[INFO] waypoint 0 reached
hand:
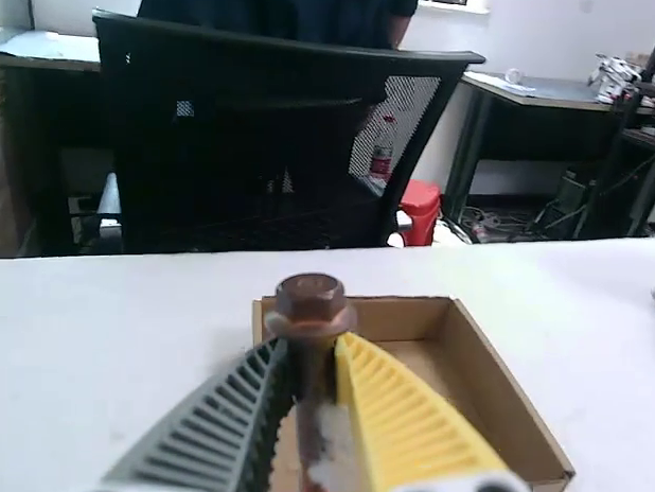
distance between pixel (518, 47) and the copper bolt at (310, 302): 239.1 cm
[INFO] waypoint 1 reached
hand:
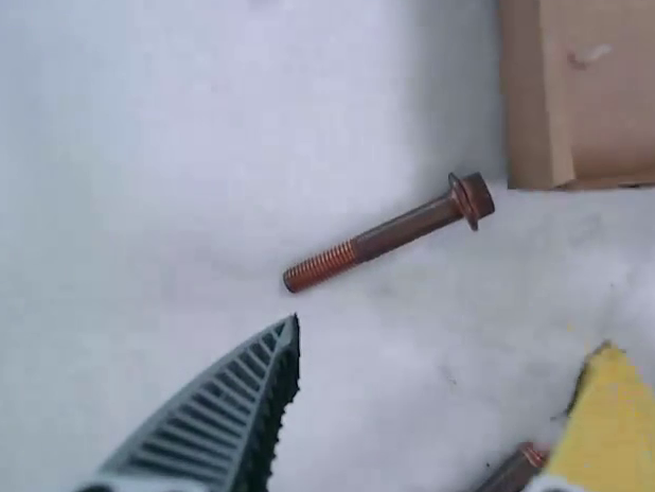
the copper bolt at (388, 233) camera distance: 17.3 cm
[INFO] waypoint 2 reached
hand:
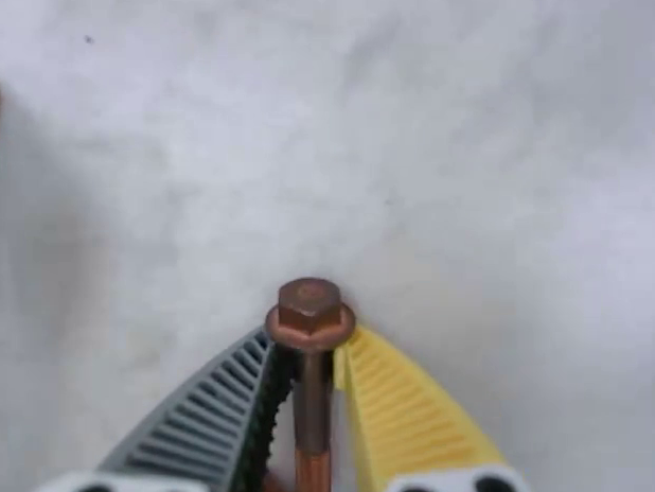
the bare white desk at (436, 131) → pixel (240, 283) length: 6.2 cm
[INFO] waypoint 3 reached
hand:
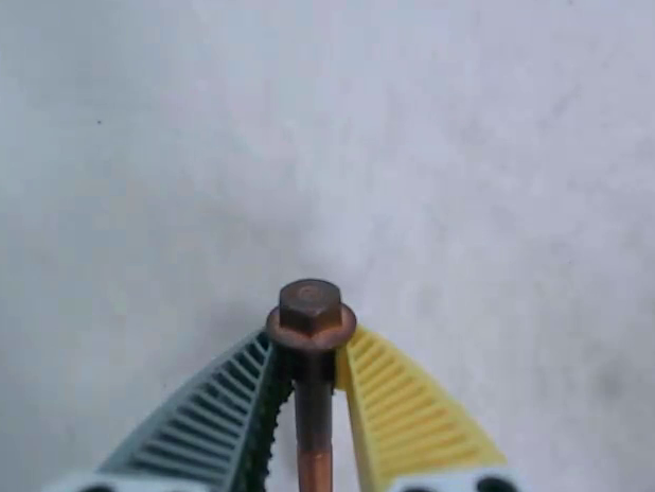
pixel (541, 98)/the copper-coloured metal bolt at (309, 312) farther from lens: pixel (541, 98)
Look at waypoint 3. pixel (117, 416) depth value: 16.0 cm
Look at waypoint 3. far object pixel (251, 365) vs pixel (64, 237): pixel (64, 237)
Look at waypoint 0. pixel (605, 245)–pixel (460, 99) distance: 170.6 cm
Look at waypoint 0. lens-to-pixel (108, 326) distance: 38.3 cm
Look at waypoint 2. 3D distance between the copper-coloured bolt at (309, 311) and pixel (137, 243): 5.1 cm
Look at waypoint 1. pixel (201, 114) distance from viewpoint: 18.7 cm
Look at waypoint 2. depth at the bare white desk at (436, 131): 11.0 cm
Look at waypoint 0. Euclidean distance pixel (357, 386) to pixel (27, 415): 28.7 cm
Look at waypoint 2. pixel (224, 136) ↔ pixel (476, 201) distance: 6.2 cm
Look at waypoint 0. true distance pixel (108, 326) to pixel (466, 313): 28.0 cm
